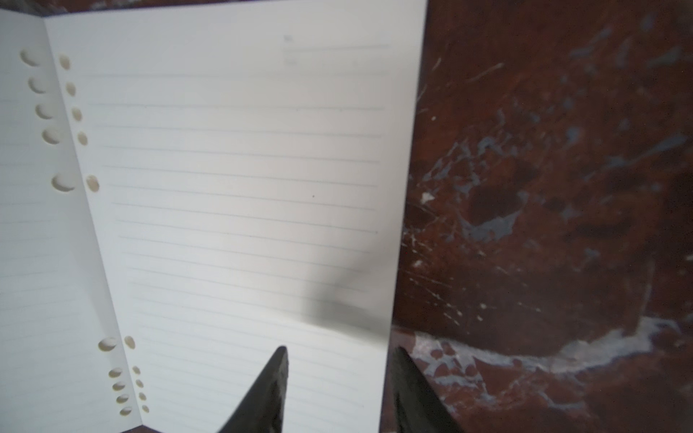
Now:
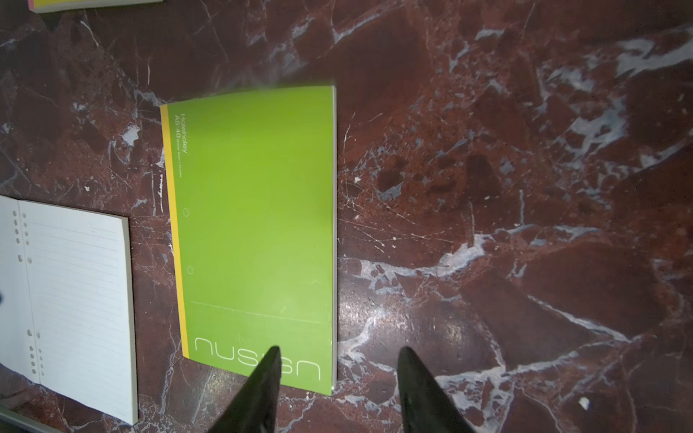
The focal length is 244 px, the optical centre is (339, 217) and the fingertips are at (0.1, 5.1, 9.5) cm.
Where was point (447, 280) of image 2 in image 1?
[567, 380]
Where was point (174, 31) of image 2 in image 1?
out of view
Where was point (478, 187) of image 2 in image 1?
[678, 235]
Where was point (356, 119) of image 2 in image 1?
[442, 74]
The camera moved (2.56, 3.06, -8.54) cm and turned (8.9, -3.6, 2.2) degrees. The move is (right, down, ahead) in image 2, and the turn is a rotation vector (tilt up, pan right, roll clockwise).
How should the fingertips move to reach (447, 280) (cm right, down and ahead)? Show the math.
Match in image 1: (567, 380)
Lens distortion: small
Without the rotation = (567, 380) rotated by (-8.9, 3.6, -2.2) degrees = (640, 445)
Disparity in x = 640 - 447 = 193 px
Pixels from centre = 640 - 339 = 301 px
Depth = (focal length × move right - pixels from centre × move ahead) / disparity = (244 × 2.56 - 301 × (-8.54)) / 193 = (624.64 - (-2570.54)) / 193 = 3195.18 / 193 = 16.6 cm
Right of the camera ≈ 7.4 cm
Down from the camera ≈ 4.0 cm
From the fingertips = (right, down, depth) - fingertips = (7.4, 4.0, 16.6) - (0.1, 5.1, 9.5) = (7.3, -1.1, 7.1) cm
Between the fingers? no
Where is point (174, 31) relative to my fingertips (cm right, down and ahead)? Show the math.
Match in image 1: out of view, so can't triangulate
Depth by eye ≈ 19.4 cm
Right of the camera ≈ -13.2 cm
Down from the camera ≈ -13.9 cm
From the fingertips = (right, down, depth) - fingertips = (-13.2, -13.9, 19.4) - (0.1, 5.1, 9.5) = (-13.3, -19.0, 9.9) cm
Between the fingers? no
